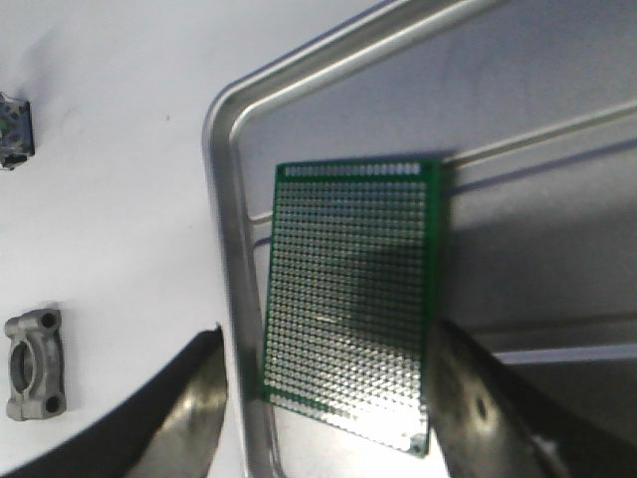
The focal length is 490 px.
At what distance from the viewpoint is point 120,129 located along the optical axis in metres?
0.226

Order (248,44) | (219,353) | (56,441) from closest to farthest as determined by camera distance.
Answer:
(219,353)
(248,44)
(56,441)

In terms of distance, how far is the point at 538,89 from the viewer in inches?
4.74

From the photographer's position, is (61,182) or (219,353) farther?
(61,182)

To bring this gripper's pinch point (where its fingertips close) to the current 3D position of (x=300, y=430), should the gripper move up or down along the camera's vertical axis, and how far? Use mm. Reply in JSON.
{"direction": "down", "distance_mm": 33}

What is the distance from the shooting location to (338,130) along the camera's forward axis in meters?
0.153

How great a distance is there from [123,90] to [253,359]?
13.9 cm

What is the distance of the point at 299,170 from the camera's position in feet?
0.529

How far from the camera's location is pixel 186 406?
3.61 inches

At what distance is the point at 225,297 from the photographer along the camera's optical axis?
184mm

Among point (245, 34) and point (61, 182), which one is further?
point (61, 182)

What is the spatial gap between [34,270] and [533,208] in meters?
0.257

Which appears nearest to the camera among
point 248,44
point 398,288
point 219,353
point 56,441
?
point 219,353

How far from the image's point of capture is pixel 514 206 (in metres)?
0.123

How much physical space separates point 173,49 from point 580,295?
0.577ft

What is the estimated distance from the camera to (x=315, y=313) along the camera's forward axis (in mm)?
155

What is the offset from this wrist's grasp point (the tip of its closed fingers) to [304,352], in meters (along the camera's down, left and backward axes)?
(0.008, 0.007, -0.041)

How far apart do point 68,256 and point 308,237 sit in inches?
6.02

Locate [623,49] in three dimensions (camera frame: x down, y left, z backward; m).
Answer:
(-0.040, -0.069, -0.110)

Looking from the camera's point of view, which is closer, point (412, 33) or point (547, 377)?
point (547, 377)

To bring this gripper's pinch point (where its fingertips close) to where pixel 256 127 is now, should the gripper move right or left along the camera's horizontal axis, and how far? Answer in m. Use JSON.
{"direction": "left", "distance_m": 0.024}

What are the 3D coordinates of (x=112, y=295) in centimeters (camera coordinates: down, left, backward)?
(3.1, 9.3, -22.6)

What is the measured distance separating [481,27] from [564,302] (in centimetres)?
7.2

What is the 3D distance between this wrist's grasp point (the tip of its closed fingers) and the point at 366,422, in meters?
0.039

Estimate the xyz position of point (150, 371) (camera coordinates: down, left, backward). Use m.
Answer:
(0.061, 0.069, -0.208)

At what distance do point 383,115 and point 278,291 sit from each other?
6.6 cm

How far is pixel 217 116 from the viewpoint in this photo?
0.574 ft
